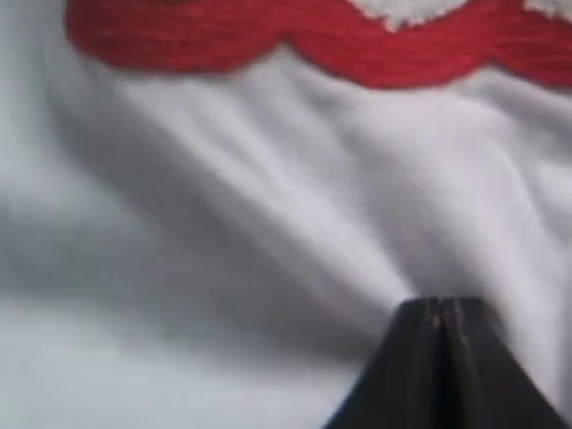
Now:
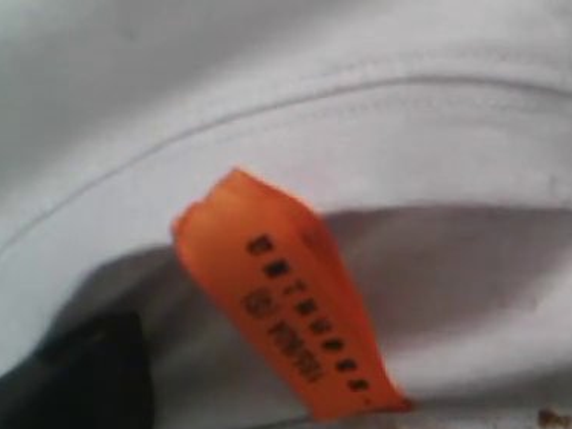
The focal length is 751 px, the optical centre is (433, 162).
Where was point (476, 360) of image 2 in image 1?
out of view
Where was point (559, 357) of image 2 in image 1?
out of view
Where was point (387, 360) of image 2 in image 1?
out of view
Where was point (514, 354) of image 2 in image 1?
out of view
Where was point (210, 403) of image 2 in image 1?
out of view
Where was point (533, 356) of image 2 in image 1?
out of view
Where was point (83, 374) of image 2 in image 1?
on the gripper
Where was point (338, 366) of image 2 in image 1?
out of view
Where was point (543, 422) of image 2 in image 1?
out of view
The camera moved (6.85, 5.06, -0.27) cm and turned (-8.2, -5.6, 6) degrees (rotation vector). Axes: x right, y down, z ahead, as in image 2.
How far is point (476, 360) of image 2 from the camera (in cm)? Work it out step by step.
Match in image 1: out of view, so can't triangulate
Depth ≈ 11.4 cm
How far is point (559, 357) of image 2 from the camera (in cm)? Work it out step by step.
Match in image 1: out of view, so can't triangulate
Depth ≈ 11.5 cm
